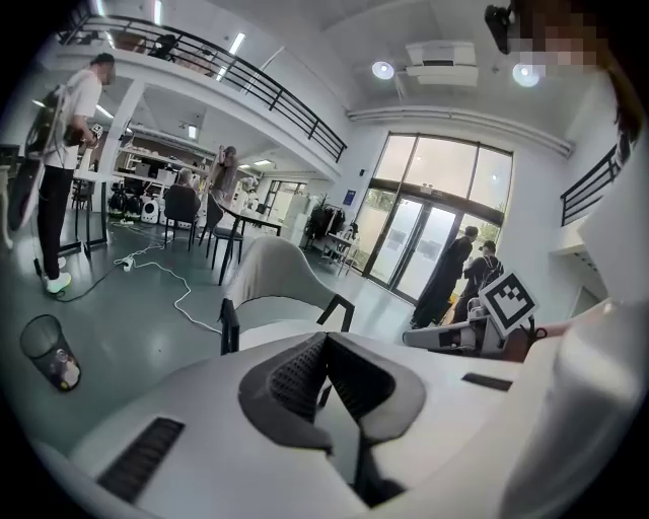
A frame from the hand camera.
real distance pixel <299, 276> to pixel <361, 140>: 17.4 ft
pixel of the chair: <273, 269>
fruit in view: Nope
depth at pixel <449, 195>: 9.3 ft
